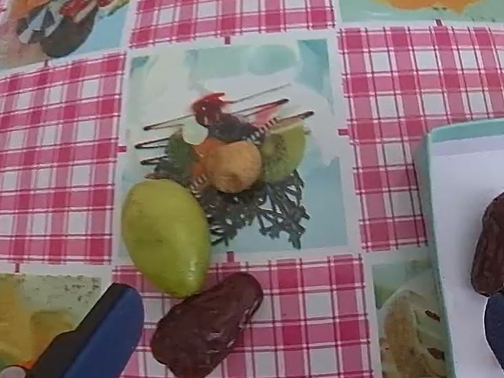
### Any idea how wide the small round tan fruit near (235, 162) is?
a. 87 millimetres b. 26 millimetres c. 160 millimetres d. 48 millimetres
b

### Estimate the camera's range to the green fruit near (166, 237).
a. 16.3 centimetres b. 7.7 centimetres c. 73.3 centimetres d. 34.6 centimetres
a

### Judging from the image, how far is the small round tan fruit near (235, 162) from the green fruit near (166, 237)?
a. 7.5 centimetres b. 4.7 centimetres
b

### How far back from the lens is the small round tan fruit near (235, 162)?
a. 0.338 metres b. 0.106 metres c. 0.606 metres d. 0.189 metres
d

